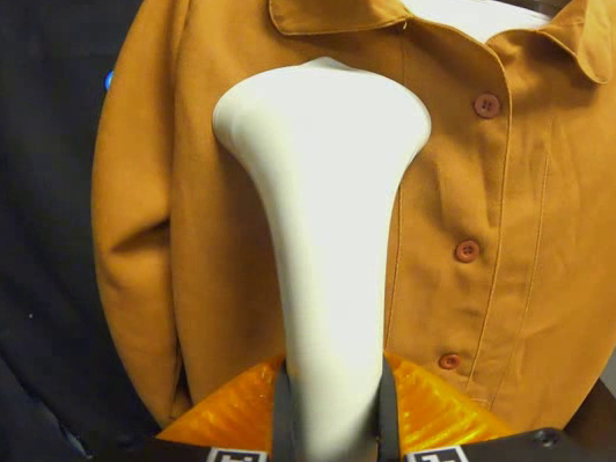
Prompt: From this vantage point, how far off is the spot at pixel 566,90?
1. 7 inches 2. 4 inches
Response: 1. 7 inches

Prompt: What depth does the camera see the orange-brown buttoned jacket at 537,203 at?
1. 12 inches 2. 8 inches 3. 3 inches 4. 5 inches
Response: 2. 8 inches

Prompt: Looking at this photo, what's the depth of the spot at pixel 554,219?
1. 4 inches 2. 8 inches 3. 2 inches
Response: 2. 8 inches

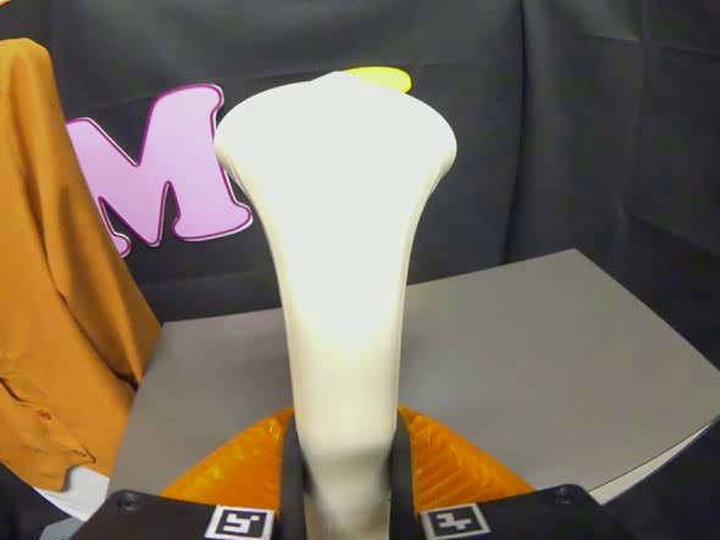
Prompt: From this vantage point, how far off is the white garment steamer at 336,272?
1. 8 inches 2. 4 inches 3. 2 inches
Response: 2. 4 inches

Prompt: What depth does the camera see the grey worktop at 560,357 at?
1. 23 inches 2. 6 inches 3. 3 inches 4. 12 inches
Response: 4. 12 inches

Prompt: Looking at this photo, what's the depth of the spot at pixel 527,324?
1. 14 inches 2. 10 inches
Response: 1. 14 inches

